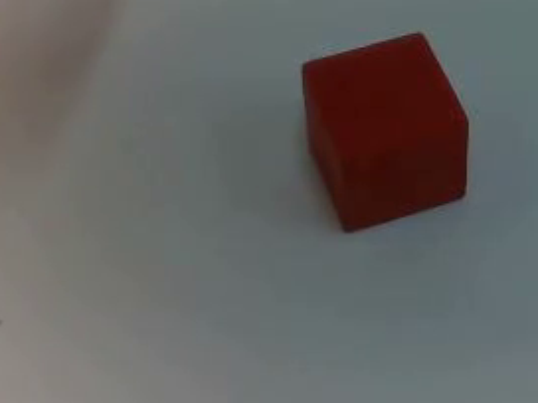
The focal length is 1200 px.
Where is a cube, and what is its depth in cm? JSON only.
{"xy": [386, 129], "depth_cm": 43.2}
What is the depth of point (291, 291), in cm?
44.5
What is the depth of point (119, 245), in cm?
45.9
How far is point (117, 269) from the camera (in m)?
0.45
